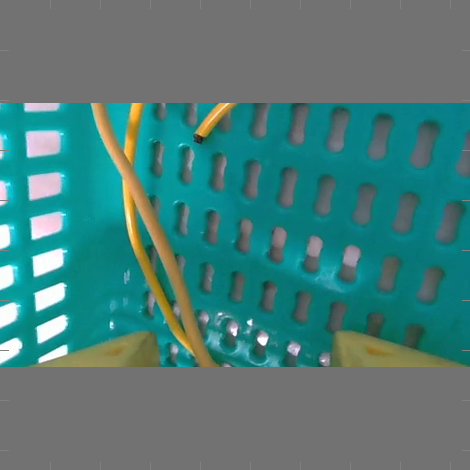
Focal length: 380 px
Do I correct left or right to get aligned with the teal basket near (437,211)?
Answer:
My answer: right.
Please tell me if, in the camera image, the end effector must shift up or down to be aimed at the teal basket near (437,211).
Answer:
Needs to go up.
